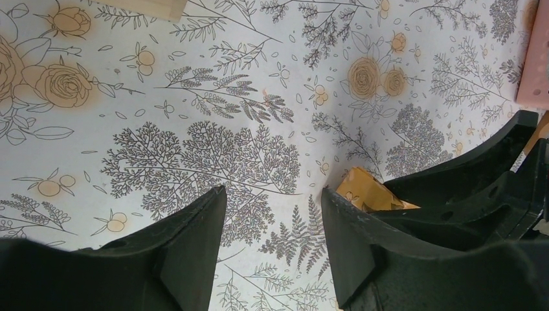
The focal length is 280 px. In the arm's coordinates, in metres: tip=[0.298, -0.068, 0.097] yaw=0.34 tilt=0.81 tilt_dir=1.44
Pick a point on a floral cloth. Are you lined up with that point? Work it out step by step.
Floral cloth: at (265, 94)
Spot straight below the gripper: (227, 165)
Error right in the image ≈ 0.033 m
Error up in the image ≈ 0.057 m
Image right, in the arm's axes = (cos(yaw), sin(yaw)) = (cos(0.34), sin(0.34)) = (0.943, 0.333)
Image up, in the arm's axes = (-sin(yaw), cos(yaw)) = (-0.333, 0.943)
Move = error right × image right + error up × image up = 0.033 × (0.943, 0.333) + 0.057 × (-0.333, 0.943) = (0.012, 0.065) m
Goal = tip + move = (0.298, -0.068) + (0.012, 0.065) = (0.310, -0.003) m
Length of the move = √(0.012² + 0.065²) = 0.066 m
Lined up (within 0.02 m)? 0.066 ≥ 0.02, so no
